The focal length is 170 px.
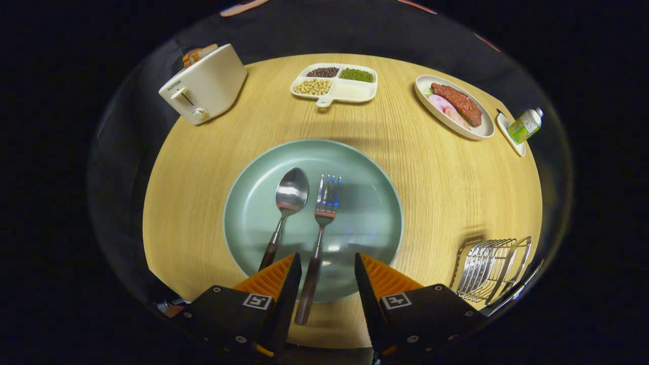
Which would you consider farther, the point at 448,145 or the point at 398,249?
the point at 448,145

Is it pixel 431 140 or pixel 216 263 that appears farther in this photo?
pixel 431 140

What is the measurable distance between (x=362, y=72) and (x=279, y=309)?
0.433 meters

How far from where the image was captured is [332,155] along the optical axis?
0.200 m

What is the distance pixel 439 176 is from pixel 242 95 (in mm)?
436

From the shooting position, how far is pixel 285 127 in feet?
0.796

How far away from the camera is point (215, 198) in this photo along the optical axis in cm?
21.0

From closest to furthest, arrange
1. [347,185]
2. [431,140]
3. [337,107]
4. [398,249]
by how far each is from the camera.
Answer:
[398,249]
[347,185]
[431,140]
[337,107]

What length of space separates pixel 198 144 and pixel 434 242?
0.446 metres

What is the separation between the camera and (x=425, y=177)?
20.3cm

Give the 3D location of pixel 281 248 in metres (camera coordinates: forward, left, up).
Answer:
(0.180, 0.055, -0.080)

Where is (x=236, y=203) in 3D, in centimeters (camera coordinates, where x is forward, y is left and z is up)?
(18.3, 11.5, -2.1)

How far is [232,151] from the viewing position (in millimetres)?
234

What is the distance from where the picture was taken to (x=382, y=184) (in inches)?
7.09

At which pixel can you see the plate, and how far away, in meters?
(377, 202), 0.185 meters

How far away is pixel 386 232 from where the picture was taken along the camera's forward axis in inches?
6.75

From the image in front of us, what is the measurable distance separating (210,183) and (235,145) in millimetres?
83

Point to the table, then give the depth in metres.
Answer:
(213, 167), 0.227 metres

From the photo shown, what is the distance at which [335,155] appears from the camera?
199 mm
